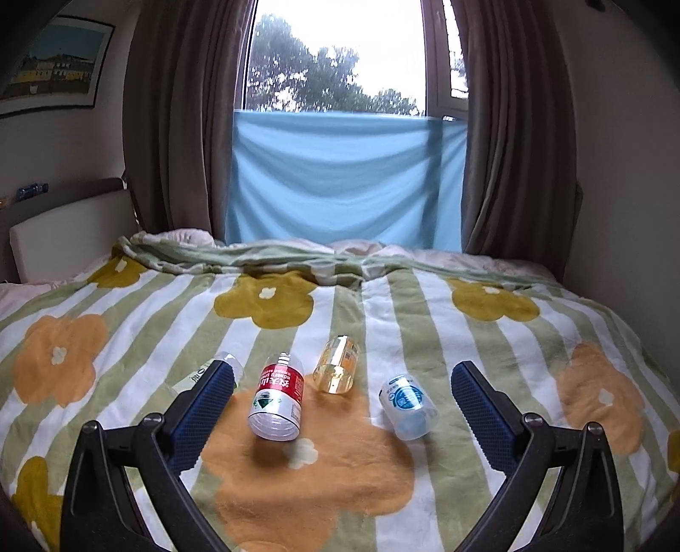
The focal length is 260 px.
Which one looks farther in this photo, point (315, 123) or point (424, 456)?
point (315, 123)

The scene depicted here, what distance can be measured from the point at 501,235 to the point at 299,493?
3.674ft

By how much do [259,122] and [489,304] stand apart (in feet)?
3.67

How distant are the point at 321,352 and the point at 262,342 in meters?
0.11

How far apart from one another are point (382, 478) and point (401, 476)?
0.02 m

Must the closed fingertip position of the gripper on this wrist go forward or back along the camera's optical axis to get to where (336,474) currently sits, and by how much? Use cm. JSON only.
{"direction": "forward", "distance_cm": 11.8}

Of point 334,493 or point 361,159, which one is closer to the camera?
point 334,493

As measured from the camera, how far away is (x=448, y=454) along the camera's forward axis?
10.32 inches

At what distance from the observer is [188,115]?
718 mm

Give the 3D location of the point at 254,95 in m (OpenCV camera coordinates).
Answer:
(-0.390, -0.890, 0.901)

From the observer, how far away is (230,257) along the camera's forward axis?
29.04 inches

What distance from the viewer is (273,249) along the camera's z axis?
29.71 inches

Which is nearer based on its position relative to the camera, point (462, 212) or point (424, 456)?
point (424, 456)

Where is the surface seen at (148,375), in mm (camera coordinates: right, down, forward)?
(-339, 152, 352)

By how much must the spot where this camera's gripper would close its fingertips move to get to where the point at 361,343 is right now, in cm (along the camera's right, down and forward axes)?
(4.0, 6.3, 34.9)

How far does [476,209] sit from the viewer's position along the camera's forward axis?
926mm

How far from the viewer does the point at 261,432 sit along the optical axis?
0.910 ft

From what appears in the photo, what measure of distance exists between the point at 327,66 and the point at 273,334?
114.7 centimetres

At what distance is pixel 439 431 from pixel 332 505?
0.567 feet

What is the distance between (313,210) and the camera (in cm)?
110.8

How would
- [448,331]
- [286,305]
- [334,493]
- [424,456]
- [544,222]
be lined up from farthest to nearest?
1. [544,222]
2. [286,305]
3. [448,331]
4. [424,456]
5. [334,493]

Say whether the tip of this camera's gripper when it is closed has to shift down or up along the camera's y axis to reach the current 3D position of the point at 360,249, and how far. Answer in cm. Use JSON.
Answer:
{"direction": "up", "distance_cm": 17.6}

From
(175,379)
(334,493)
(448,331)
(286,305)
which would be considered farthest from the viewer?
(286,305)

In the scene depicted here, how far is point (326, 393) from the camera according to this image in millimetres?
371

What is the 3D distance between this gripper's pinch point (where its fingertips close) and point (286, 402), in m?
0.20

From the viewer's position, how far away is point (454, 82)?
2.692ft

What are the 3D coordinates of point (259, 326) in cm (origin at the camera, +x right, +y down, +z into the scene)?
(-16.2, 7.3, 51.1)
